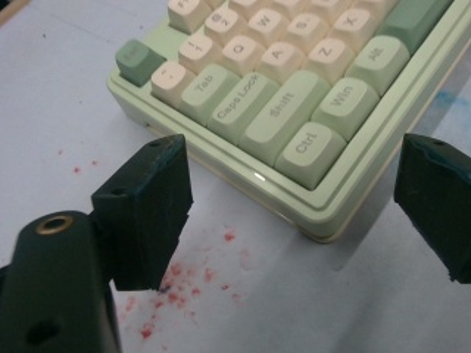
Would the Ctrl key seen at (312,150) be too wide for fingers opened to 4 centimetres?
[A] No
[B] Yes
[A]
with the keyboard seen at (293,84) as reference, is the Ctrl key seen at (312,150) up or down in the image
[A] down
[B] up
[A]
